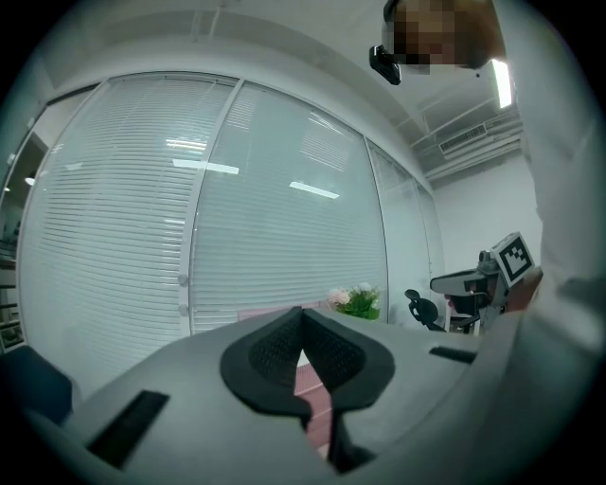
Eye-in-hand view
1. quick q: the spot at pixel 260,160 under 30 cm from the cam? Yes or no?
No
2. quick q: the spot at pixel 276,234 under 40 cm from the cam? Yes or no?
No
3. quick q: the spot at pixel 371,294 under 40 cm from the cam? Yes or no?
No
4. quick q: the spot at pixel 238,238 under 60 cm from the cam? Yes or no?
Yes
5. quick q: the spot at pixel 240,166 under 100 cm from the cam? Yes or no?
Yes
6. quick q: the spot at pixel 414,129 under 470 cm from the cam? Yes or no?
Yes
